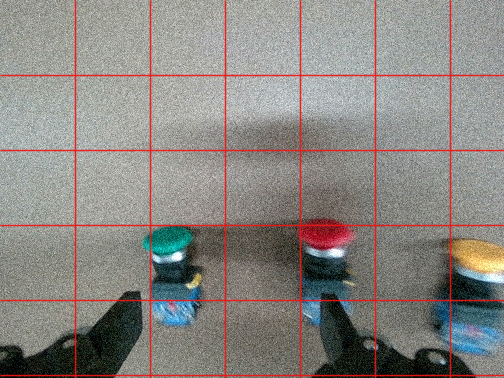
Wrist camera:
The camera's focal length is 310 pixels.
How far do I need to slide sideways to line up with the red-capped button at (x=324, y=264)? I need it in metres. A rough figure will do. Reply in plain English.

The side-to-side move that centers the gripper on the red-capped button at (x=324, y=264) is 0.06 meters to the right.

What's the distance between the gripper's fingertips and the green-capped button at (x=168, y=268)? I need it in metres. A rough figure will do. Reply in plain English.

Right now, the green-capped button at (x=168, y=268) is 0.10 meters from the gripper tips.

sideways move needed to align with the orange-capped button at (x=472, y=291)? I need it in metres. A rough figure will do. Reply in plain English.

The arm's lateral step to align the jaws with the orange-capped button at (x=472, y=291) is 0.17 meters to the right.

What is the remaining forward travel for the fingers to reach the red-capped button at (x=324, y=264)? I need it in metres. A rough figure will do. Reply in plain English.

Depth-wise, along the approach, the red-capped button at (x=324, y=264) lies in front of the fingers by 0.06 meters.

